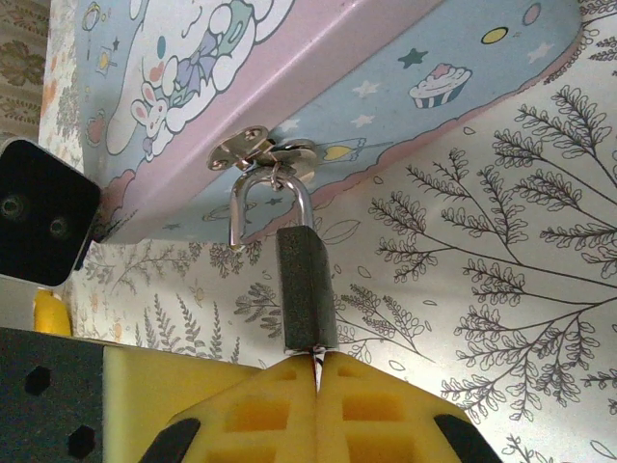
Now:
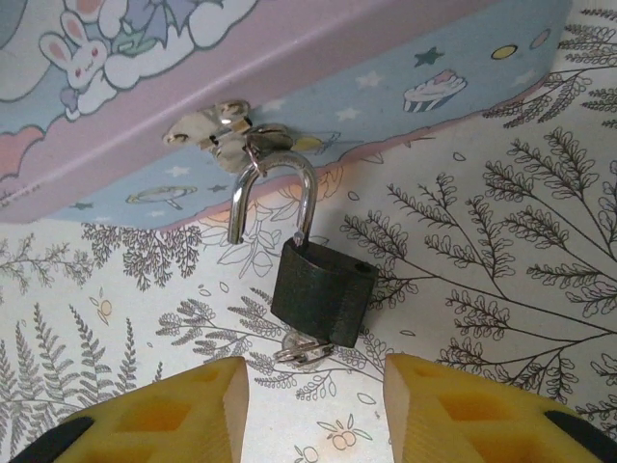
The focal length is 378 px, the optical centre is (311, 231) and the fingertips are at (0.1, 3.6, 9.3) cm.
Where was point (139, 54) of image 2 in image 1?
[184, 104]
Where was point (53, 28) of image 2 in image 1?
[138, 96]
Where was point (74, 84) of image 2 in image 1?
[150, 134]
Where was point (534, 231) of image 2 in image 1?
[546, 194]
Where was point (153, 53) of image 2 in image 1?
[193, 102]
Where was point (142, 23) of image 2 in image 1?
[186, 81]
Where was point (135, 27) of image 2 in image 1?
[182, 84]
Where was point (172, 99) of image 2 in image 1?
[203, 135]
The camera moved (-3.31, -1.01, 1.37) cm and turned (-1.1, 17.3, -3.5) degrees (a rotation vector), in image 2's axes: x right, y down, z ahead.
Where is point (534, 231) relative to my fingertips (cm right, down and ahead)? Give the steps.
Match in image 1: (546, 194)
Lens distortion: small
With the camera's turn undone = (546, 194) rotated by (1.1, -17.3, 3.5) degrees = (411, 201)
Parallax in x = 411 - 534 = -123 px
Pixels from centre = 411 - 311 = 100 px
Depth = (focal length * move right - pixels from centre * move ahead) / parallax = (378 * (-3.31) - 100 * 1.37) / (-123) = (-1251.18 - 137) / (-123) = -1388.18 / (-123) = 11.3 cm
Right of the camera = (x - centre x) * depth / focal length = (534 - 311) * 11.3 / 378 = 6.7 cm
Down from the camera = (y - centre y) * depth / focal length = (231 - 231) * 11.3 / 378 = 0.0 cm
From the fingertips = (right, down, depth) - fingertips = (6.7, 0.0, 11.3) - (0.1, 3.6, 9.3) = (6.6, -3.6, 2.0) cm
Between the fingers? no
